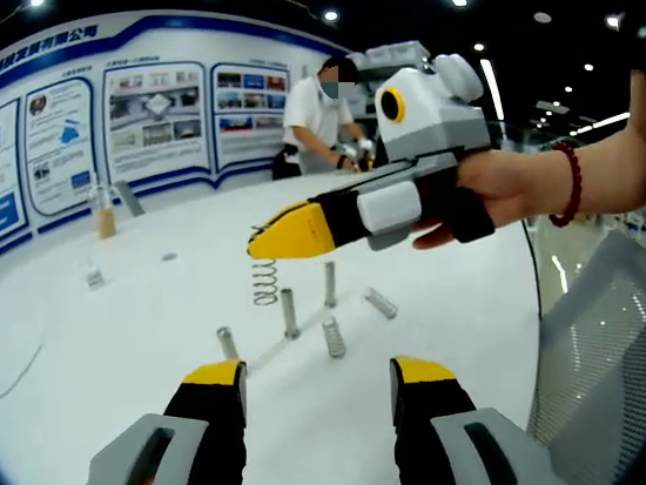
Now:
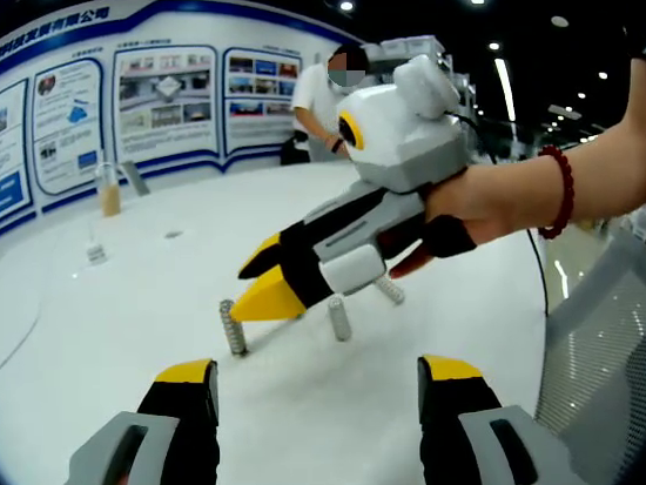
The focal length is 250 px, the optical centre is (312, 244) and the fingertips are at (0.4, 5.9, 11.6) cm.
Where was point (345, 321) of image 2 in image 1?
[339, 338]
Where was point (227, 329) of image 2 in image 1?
[226, 353]
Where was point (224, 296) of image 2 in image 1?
[221, 323]
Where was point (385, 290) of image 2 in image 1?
[378, 306]
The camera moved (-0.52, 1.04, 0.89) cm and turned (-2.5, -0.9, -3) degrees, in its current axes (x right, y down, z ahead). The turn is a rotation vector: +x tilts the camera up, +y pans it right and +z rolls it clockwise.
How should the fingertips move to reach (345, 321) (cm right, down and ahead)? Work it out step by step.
Same point in image 1: (339, 338)
Lens distortion: small
Without the rotation = (339, 338) rotated by (2.5, 0.9, 3) degrees = (338, 327)
Parallax in x = 338 - 345 = -7 px, too small to triangulate
Depth by eye: about 23.4 cm
Right of the camera: about 3.2 cm
Down from the camera: about 7.5 cm
Offset = (right, down, depth) - fingertips = (3.2, 7.5, 23.4) - (0.4, 5.9, 11.6) = (2.8, 1.6, 11.8) cm
Is that point where the fingertips would close? no
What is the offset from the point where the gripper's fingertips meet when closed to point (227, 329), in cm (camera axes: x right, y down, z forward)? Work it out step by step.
Same point in image 1: (226, 353)
Lens distortion: too large to triangulate
Depth by eye: about 18.4 cm
Right of the camera: about -6.9 cm
Down from the camera: about 6.8 cm
Offset = (right, down, depth) - fingertips = (-6.9, 6.8, 18.4) - (0.4, 5.9, 11.6) = (-7.3, 0.9, 6.8) cm
Is that point where the fingertips would close? no
